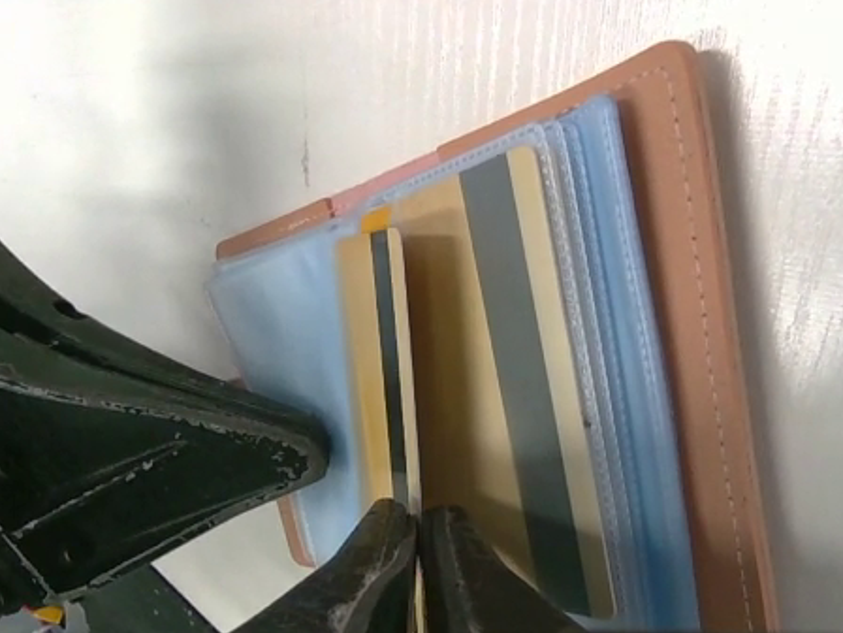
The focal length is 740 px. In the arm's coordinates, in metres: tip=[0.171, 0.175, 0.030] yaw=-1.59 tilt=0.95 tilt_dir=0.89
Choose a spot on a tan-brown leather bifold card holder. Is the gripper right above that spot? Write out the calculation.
Tan-brown leather bifold card holder: pixel (501, 321)
Going straight down, the gripper lands at: (502, 479)
Gap right in the picture ≈ 0.007 m
Gap up in the picture ≈ 0.038 m
Picture right, in the arm's axes = (cos(yaw), sin(yaw)) = (cos(-1.59), sin(-1.59)) = (-0.019, -1.000)
Picture up, in the arm's axes = (-sin(yaw), cos(yaw)) = (1.000, -0.019)
Move = gap right × picture right + gap up × picture up = 0.007 × (-0.019, -1.000) + 0.038 × (1.000, -0.019) = (0.038, -0.008) m
New position = tip + move = (0.171, 0.175) + (0.038, -0.008) = (0.209, 0.167) m
Length of the move = √(0.038² + (-0.008)²) = 0.039 m
Lined up (within 0.02 m)? 0.039 ≥ 0.02, so no
